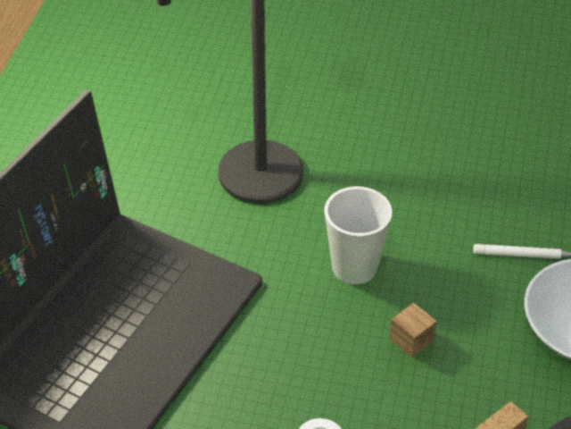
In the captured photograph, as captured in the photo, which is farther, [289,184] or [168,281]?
[289,184]

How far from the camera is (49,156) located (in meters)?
1.409

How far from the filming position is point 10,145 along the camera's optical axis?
5.512ft

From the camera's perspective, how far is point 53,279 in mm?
1488

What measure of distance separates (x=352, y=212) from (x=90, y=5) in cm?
62.2

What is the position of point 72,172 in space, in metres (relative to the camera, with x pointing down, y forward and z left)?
(-0.049, 1.458, 0.248)

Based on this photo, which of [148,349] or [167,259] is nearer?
[148,349]

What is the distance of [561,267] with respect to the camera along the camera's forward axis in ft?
4.881

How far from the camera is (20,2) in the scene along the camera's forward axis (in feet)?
9.466

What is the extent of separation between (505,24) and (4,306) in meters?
0.874

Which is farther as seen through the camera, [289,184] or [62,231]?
[289,184]

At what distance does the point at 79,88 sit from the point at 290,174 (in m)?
0.351

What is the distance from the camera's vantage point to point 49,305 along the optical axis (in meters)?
1.473

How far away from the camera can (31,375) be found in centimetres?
140.3

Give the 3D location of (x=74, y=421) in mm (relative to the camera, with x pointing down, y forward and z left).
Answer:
(225, 1362, 230)

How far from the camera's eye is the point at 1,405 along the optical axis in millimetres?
1377

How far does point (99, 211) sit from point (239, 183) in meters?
0.189
